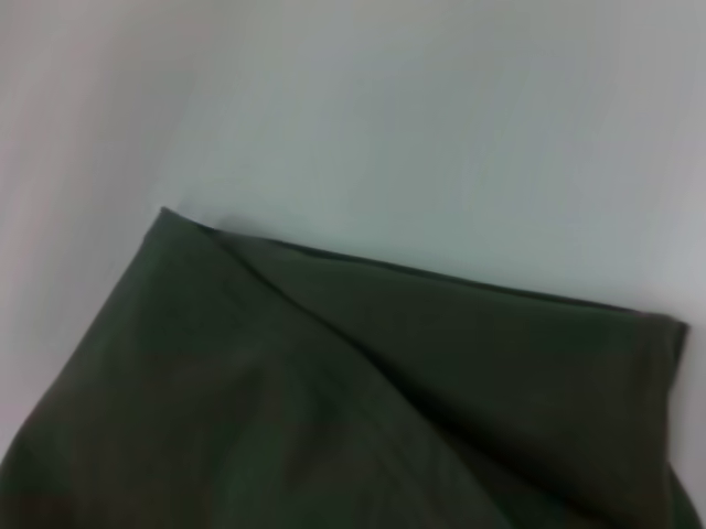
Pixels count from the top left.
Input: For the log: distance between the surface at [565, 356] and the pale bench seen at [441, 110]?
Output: around 122 millimetres
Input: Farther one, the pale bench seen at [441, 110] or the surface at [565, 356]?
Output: the pale bench seen at [441, 110]
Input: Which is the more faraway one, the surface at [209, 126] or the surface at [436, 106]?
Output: the surface at [209, 126]
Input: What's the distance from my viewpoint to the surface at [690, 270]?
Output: around 219 millimetres
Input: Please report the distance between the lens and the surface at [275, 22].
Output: around 361 millimetres
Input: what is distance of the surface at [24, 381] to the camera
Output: around 361 millimetres
